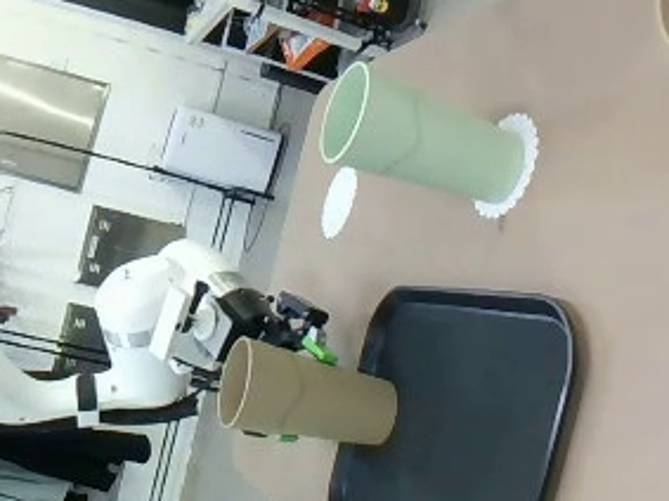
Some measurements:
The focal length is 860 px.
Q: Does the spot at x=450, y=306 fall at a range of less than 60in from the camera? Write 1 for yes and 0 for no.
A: 1
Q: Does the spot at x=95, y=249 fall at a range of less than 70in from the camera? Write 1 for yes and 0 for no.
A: 0
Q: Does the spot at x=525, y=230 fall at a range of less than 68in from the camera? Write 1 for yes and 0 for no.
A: 1
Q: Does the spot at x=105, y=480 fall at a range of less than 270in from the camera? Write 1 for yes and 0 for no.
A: 1
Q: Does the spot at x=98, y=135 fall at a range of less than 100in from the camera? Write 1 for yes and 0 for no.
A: 0
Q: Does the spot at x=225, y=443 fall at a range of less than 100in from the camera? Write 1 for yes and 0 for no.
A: 0
